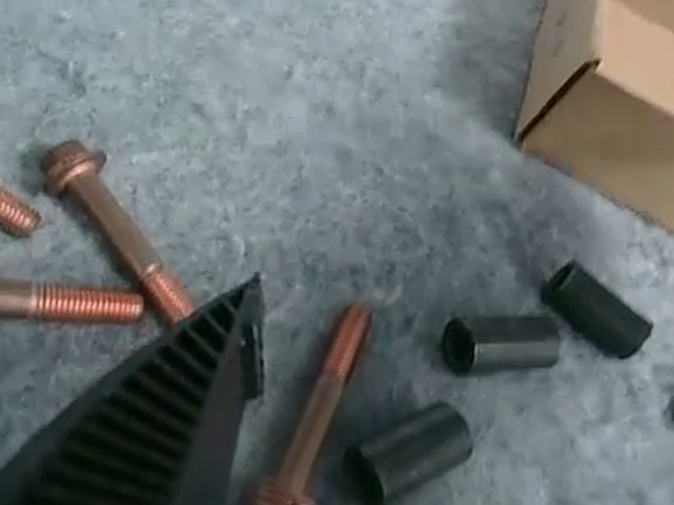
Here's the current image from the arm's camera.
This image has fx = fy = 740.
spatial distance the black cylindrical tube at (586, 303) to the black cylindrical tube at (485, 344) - 50 mm
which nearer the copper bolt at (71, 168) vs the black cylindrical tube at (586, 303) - The copper bolt
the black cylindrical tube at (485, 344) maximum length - 38 mm
